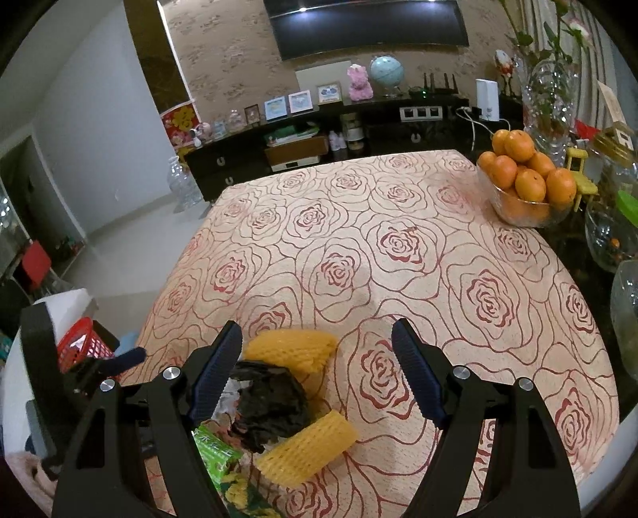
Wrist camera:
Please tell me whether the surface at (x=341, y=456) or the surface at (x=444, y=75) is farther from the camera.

surface at (x=444, y=75)

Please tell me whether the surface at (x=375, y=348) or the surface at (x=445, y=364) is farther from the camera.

surface at (x=375, y=348)

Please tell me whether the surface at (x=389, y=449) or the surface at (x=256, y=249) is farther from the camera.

surface at (x=256, y=249)

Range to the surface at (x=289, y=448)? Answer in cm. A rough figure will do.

14

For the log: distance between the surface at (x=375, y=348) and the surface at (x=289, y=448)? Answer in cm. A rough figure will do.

13

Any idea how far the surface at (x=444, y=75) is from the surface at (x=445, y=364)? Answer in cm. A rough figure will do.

168

